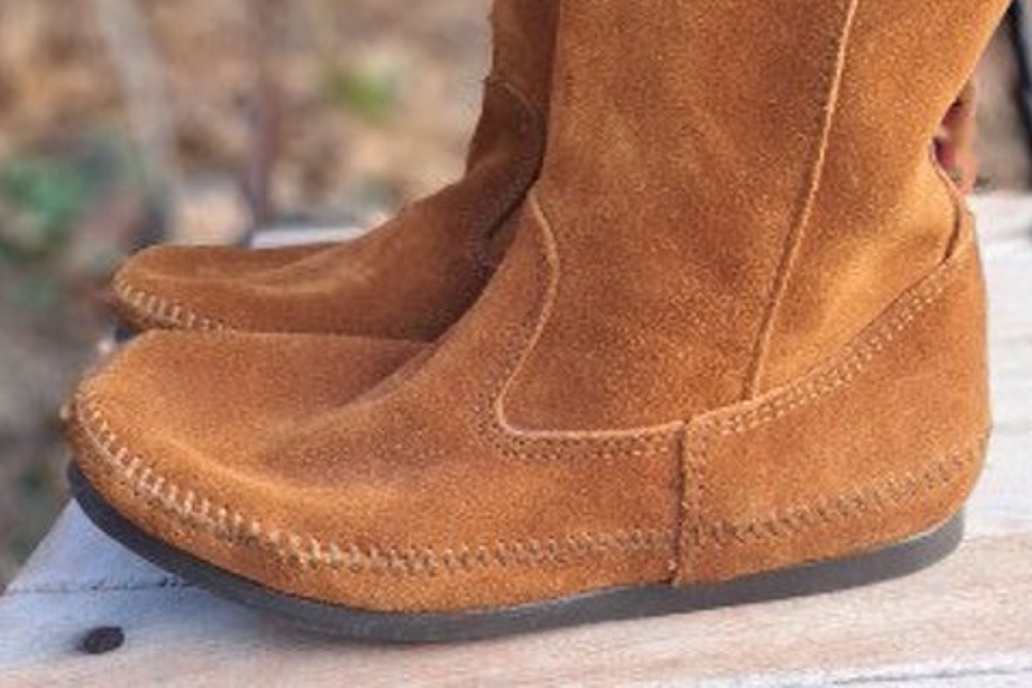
the vertical seam on boot near (840,42) ↔ the brown suede boot near (678,208) distance = 7.0cm
est. length of the dark sole edge near (528,615) = 25.3cm
longest side of the boot side panel near (849,442) = 11.6cm
